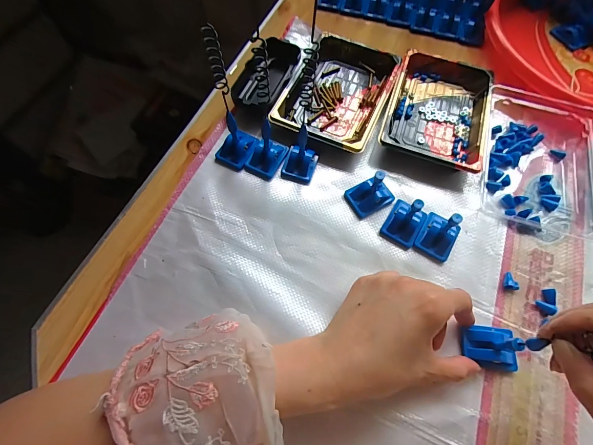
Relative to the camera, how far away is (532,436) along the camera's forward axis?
0.813ft

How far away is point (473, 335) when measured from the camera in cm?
27.2

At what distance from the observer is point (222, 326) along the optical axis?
0.702ft

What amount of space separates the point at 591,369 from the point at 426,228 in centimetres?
15.8

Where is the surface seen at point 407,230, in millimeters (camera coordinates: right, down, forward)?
(110, 8, 309)

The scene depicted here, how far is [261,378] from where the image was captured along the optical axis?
0.193 meters

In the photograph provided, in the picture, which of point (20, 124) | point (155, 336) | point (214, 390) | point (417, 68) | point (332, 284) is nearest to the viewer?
point (214, 390)

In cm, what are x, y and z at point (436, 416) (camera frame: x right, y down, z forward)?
(11.1, 15.4, 24.9)

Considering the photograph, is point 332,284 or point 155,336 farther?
point 332,284

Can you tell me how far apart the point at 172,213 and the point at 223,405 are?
0.196m

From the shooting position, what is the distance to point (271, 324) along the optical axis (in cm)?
27.4

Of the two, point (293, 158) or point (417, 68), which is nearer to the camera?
point (293, 158)

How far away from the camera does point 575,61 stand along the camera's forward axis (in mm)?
426

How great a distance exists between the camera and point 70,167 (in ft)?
2.949

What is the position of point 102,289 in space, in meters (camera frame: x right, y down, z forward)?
(-0.177, 0.062, 0.287)

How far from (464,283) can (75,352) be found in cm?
35.1

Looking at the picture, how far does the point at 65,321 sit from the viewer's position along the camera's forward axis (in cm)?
27.4

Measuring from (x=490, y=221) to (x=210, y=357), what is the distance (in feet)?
0.977

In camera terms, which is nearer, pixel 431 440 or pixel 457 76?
pixel 431 440

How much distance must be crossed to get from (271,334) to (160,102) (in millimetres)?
777

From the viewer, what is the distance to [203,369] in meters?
0.192

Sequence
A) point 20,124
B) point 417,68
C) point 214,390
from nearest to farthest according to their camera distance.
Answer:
point 214,390, point 417,68, point 20,124

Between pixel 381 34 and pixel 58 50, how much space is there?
949 millimetres
